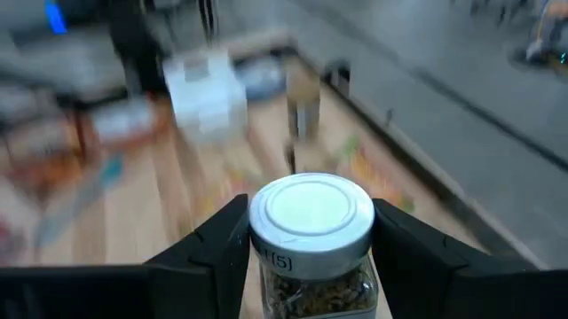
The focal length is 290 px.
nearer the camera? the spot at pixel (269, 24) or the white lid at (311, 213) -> white lid at (311, 213)
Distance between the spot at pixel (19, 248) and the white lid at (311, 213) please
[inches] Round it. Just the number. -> 21
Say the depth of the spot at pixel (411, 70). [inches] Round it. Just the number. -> 88
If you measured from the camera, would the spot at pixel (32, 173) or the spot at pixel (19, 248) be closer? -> spot at pixel (19, 248)
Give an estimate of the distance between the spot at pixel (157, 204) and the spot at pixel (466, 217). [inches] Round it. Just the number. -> 19
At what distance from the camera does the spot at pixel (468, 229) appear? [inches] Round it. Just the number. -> 16
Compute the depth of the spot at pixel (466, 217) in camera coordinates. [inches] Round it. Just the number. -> 16
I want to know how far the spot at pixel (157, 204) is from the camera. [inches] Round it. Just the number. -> 19
